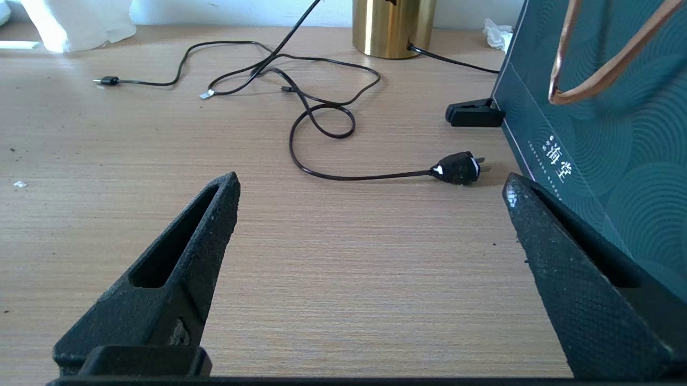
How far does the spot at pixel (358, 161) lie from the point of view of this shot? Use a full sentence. The spot at pixel (358, 161) has a depth from the camera of 34.9 centimetres.
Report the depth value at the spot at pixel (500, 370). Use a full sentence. The spot at pixel (500, 370) appears at a camera distance of 21.8 centimetres.
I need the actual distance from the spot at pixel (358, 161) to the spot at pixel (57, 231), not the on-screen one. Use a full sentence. A string stretched from the spot at pixel (358, 161) to the spot at pixel (57, 231) would measure 27.3 centimetres.
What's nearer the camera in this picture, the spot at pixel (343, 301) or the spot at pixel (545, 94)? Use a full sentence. Out of the spot at pixel (343, 301) and the spot at pixel (545, 94), closest to the camera is the spot at pixel (343, 301).
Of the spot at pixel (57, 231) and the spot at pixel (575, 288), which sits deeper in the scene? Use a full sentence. Of the spot at pixel (57, 231) and the spot at pixel (575, 288), the one with the larger depth is the spot at pixel (57, 231).
